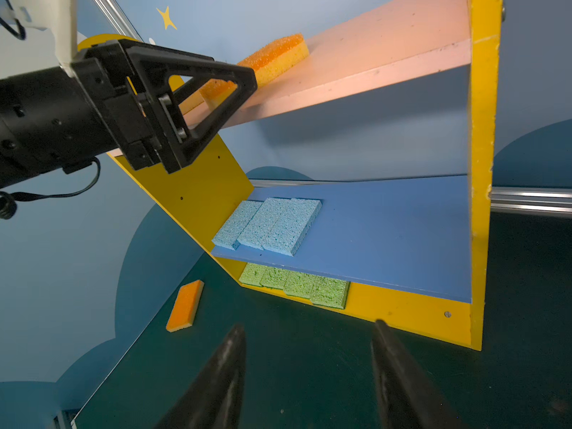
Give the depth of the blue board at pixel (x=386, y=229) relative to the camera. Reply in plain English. The estimated depth of the blue board at pixel (x=386, y=229) from the camera is 38.7 centimeters.
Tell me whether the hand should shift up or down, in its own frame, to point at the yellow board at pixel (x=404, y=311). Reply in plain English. In the tool frame, the vertical direction toward the yellow board at pixel (x=404, y=311) is down.
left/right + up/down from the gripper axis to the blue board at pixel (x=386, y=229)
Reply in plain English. To line the gripper up with the blue board at pixel (x=386, y=229) in its own frame, it should move 13.6 centimeters right and 13.0 centimeters down.
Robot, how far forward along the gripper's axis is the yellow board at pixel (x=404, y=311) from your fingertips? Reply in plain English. The forward distance from the fingertips along the gripper's axis to the yellow board at pixel (x=404, y=311) is 22.6 centimeters.
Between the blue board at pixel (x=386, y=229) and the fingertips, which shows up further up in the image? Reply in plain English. The blue board at pixel (x=386, y=229) is further up in the image.
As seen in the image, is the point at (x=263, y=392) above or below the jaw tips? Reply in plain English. In the image, the point at (x=263, y=392) is below the jaw tips.
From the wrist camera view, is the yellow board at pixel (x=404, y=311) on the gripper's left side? Nope
